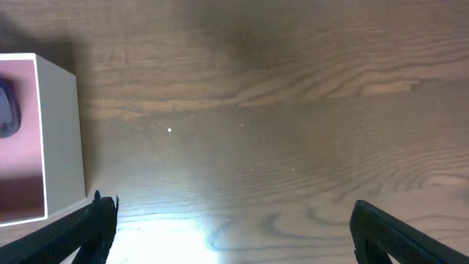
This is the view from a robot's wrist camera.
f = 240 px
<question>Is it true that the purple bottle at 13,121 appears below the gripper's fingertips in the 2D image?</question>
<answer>No</answer>
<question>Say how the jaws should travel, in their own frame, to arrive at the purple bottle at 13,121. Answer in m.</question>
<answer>Left: 0.312 metres, down: 0.055 metres, forward: 0.235 metres</answer>
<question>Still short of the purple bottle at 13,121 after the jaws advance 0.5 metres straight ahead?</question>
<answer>No</answer>
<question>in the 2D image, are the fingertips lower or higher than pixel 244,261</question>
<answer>Higher</answer>
